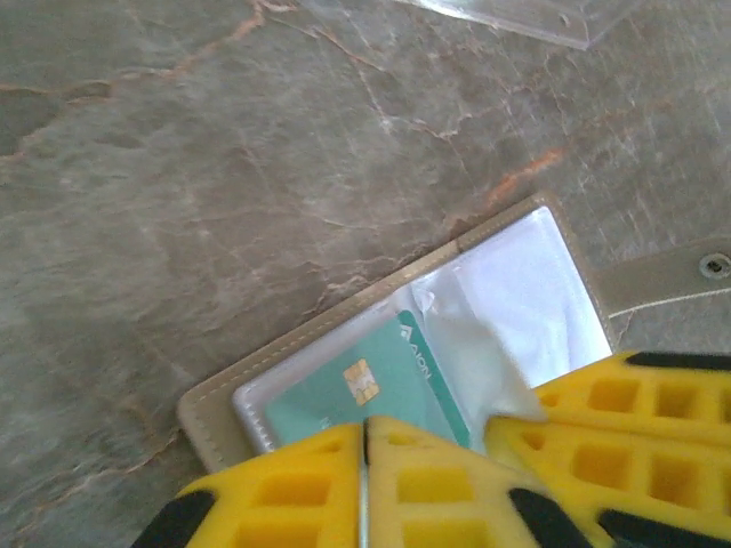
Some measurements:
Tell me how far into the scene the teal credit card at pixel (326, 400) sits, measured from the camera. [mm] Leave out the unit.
125
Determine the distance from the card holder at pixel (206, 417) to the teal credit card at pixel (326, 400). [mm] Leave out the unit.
32
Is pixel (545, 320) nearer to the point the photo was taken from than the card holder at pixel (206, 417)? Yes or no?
No.
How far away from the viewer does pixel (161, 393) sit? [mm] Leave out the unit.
110
